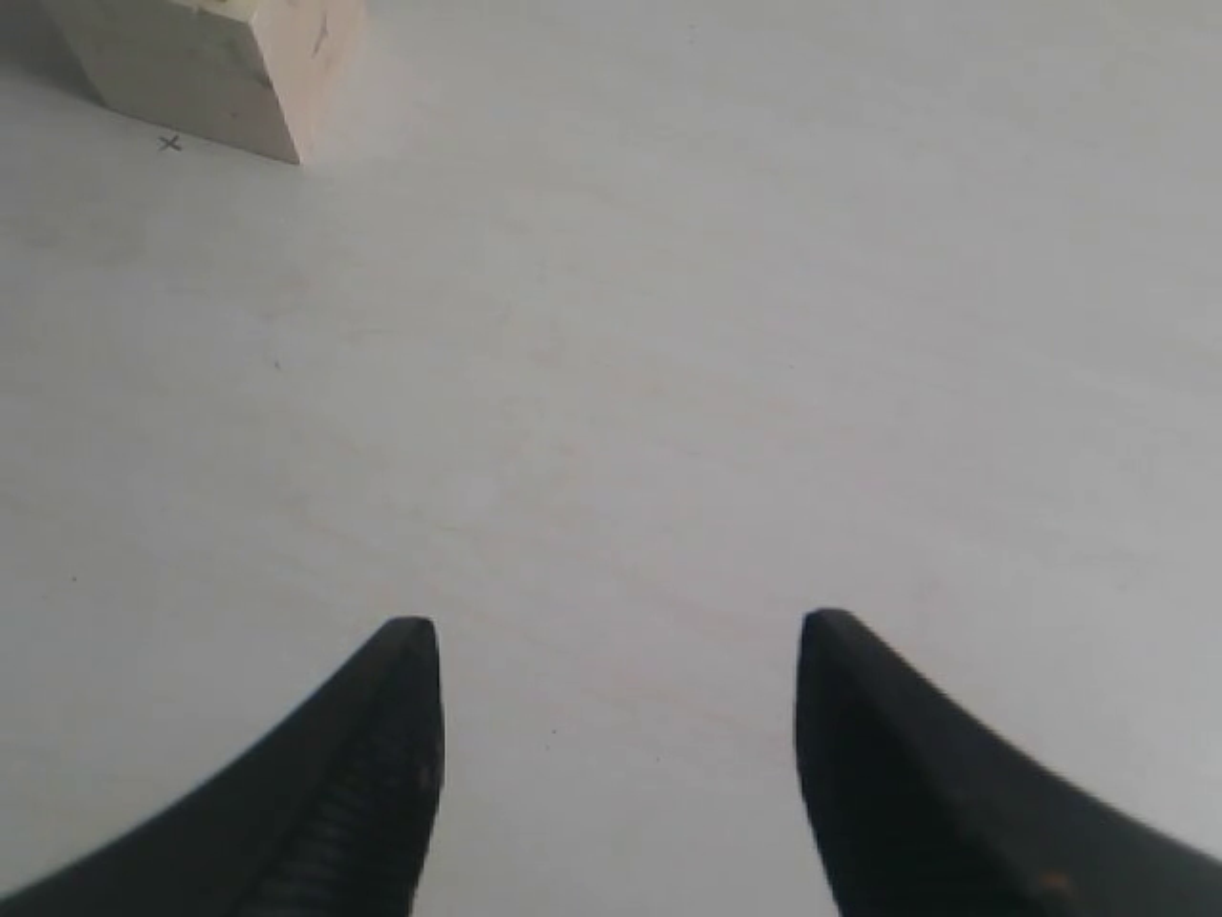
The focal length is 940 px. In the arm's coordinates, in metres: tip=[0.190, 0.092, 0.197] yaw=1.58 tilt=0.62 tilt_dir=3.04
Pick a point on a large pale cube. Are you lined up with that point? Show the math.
Large pale cube: at (231, 71)
Where the gripper would land if lowered vertically: (546, 679)
Error right in the picture ≈ -0.118 m
Error up in the picture ≈ 0.202 m
Picture right, in the arm's axes = (cos(yaw), sin(yaw)) = (cos(1.58), sin(1.58)) = (-0.009, 1.000)
Picture up, in the arm's axes = (-sin(yaw), cos(yaw)) = (-1.000, -0.009)
Move = error right × picture right + error up × picture up = -0.118 × (-0.009, 1.000) + 0.202 × (-1.000, -0.009) = (-0.201, -0.120) m
New position = tip + move = (0.190, 0.092) + (-0.201, -0.120) = (-0.011, -0.028) m
Length of the move = √((-0.201)² + (-0.120)²) = 0.234 m
Lined up (within 0.02 m)? 0.234 ≥ 0.02, so no
